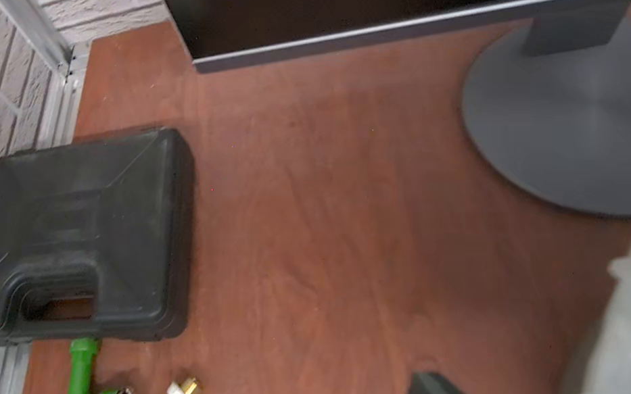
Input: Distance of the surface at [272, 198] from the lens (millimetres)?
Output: 454 millimetres from the camera.
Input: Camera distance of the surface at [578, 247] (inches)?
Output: About 16.3 inches.
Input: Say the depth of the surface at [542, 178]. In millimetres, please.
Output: Estimated at 425 millimetres.
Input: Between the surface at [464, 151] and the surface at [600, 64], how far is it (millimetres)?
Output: roughly 129 millimetres
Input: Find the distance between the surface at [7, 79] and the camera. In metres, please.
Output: Approximately 0.509 metres.
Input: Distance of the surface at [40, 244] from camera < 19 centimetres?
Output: No
